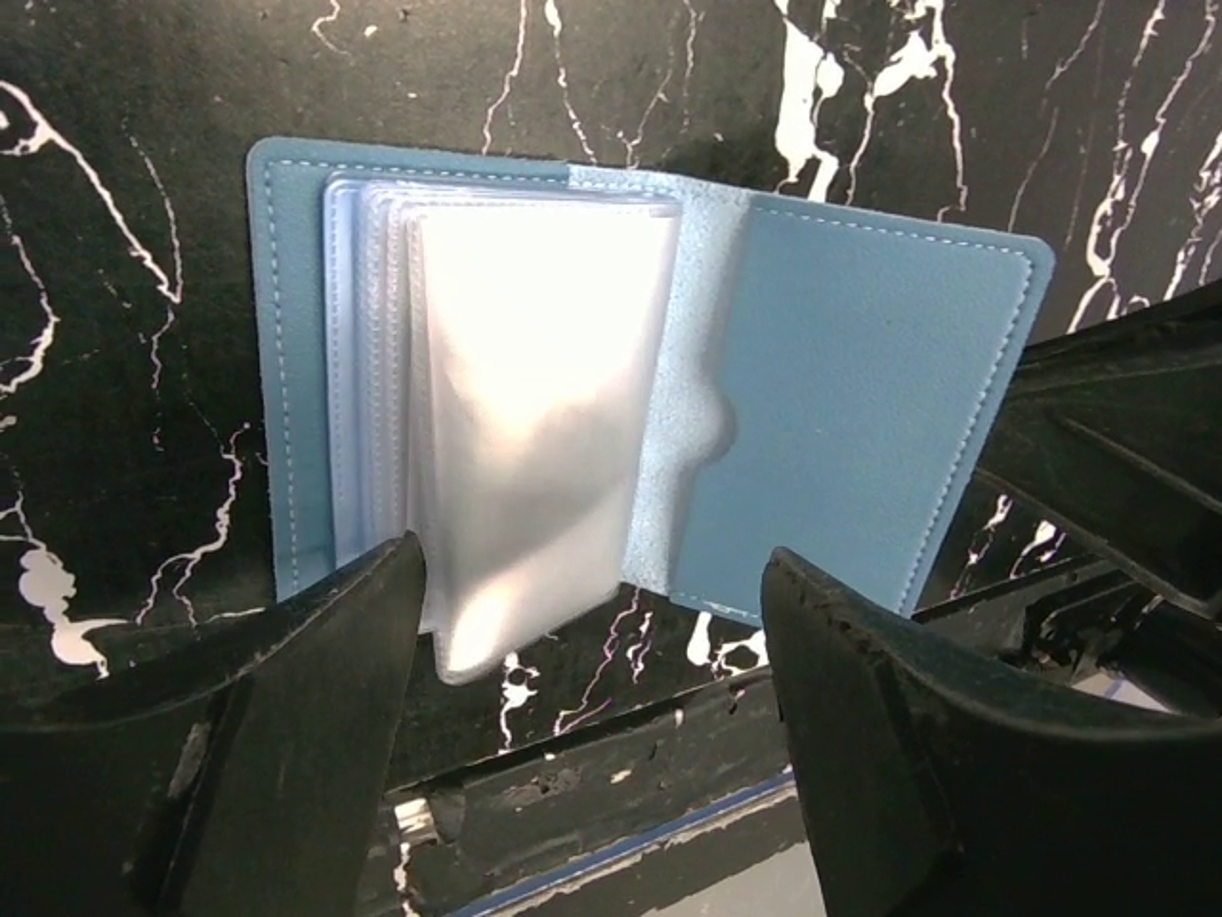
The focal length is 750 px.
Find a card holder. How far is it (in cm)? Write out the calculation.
Pixel: (837, 354)
Edges: (266, 399), (971, 463)
Span in the image = √((971 − 266)² + (463 − 399)²) = 708 px
Physical span ≈ 14.6 cm
Depth = focal length × physical span / span in the image = 750 × 14.6 / 708 = 15.5 cm
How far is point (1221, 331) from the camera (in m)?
0.156
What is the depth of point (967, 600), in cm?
31.5
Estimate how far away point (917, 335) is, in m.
0.151
